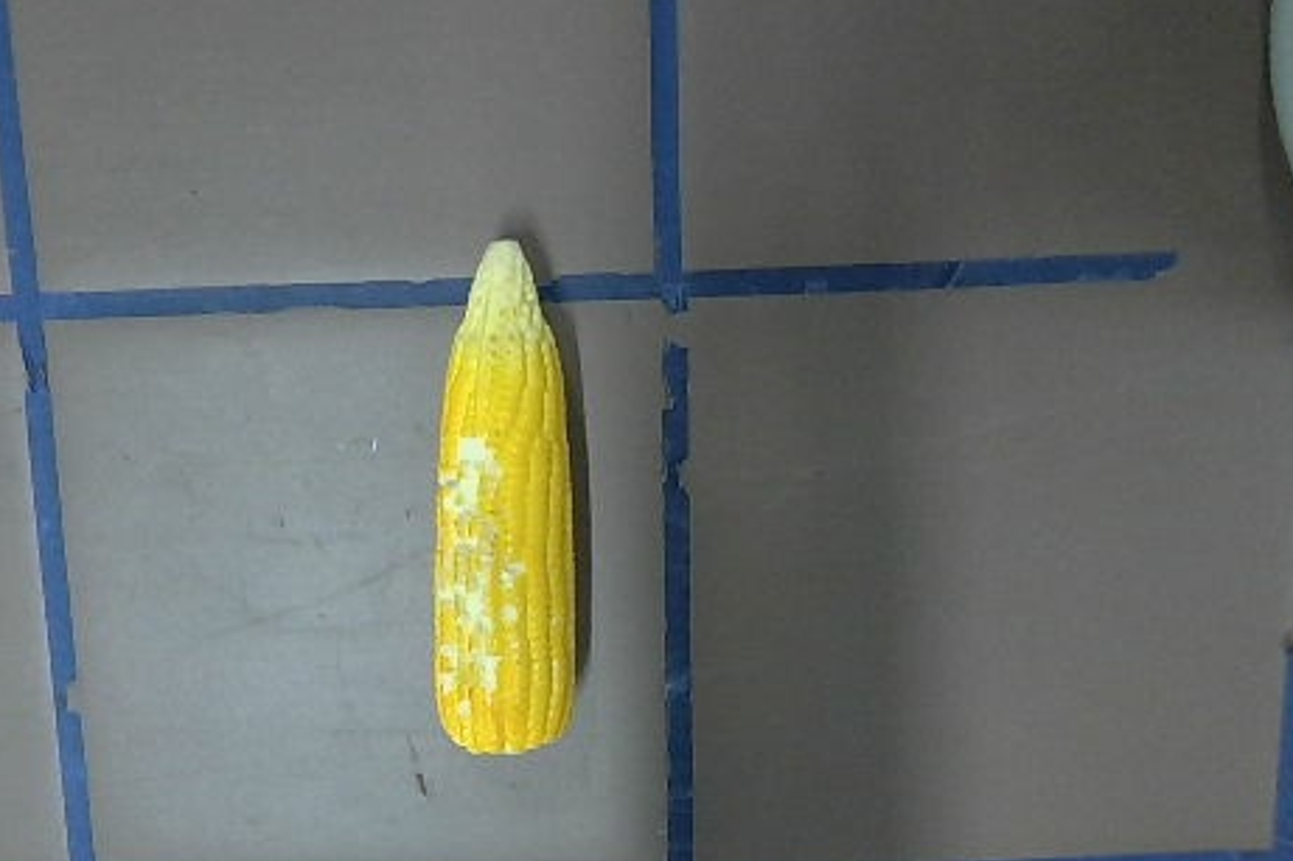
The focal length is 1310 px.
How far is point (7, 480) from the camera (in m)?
0.500
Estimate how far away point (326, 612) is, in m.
0.511
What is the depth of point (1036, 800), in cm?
52.6
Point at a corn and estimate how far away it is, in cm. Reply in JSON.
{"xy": [500, 475], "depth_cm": 44.8}
